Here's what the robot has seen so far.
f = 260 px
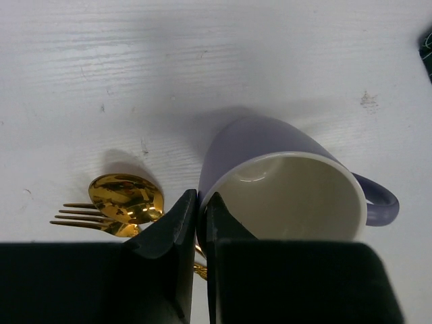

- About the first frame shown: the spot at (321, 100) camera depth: 0.216 m
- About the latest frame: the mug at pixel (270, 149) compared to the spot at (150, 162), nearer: The mug at pixel (270, 149)
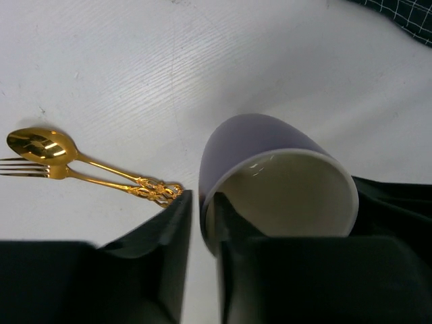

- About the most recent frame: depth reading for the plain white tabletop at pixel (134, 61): 0.278 m
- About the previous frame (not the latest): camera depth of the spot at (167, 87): 0.191 m
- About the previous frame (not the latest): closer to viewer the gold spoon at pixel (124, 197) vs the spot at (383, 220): The spot at (383, 220)
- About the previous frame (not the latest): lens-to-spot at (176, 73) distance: 0.189 m
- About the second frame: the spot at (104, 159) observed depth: 0.315 m
